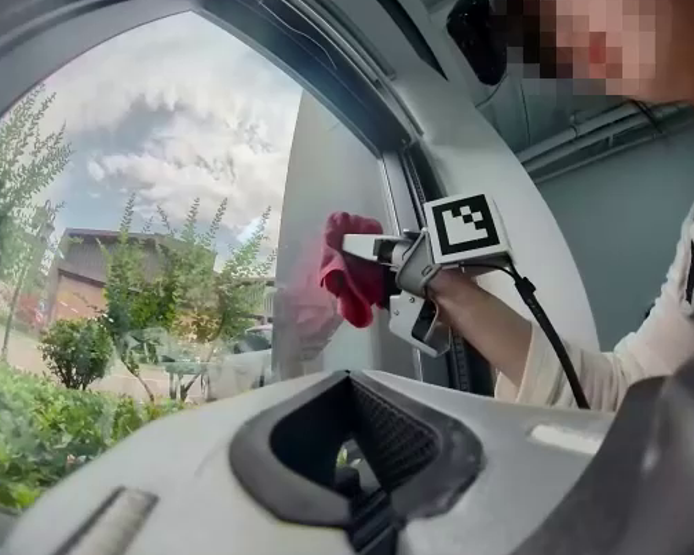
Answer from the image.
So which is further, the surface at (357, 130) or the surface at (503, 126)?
Probably the surface at (503, 126).

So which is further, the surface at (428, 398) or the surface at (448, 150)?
Probably the surface at (448, 150).

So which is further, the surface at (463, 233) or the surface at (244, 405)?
Probably the surface at (463, 233).

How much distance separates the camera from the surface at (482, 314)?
Close to 18.6 cm.

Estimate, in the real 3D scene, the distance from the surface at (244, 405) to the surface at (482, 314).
That's roughly 21.1 cm.

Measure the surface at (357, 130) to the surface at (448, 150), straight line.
Roughly 29.5 cm in a straight line.

